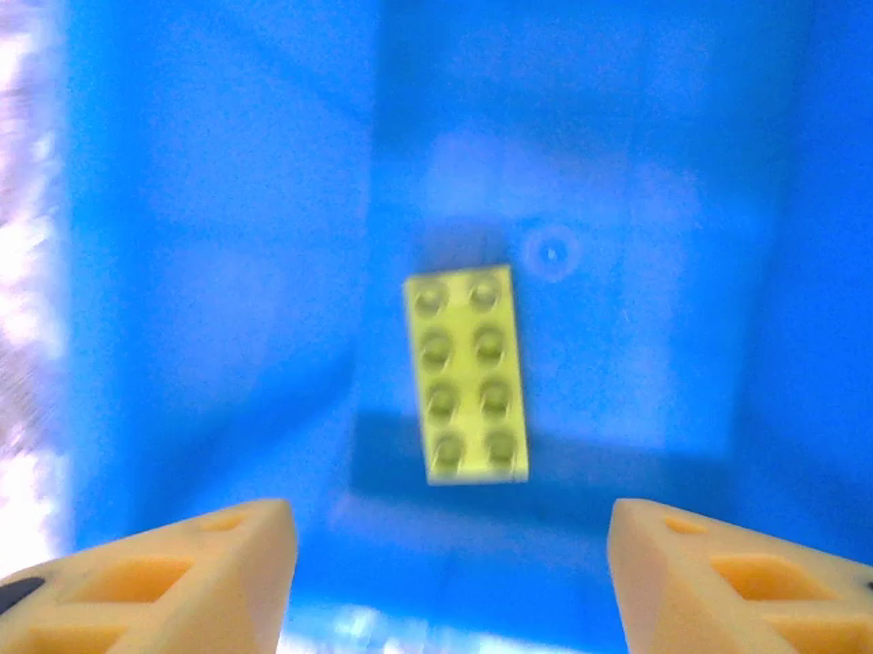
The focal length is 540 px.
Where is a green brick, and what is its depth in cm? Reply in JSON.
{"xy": [464, 375], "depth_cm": 16.1}
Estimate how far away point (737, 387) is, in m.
0.17
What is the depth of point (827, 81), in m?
0.14
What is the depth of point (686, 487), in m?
0.17
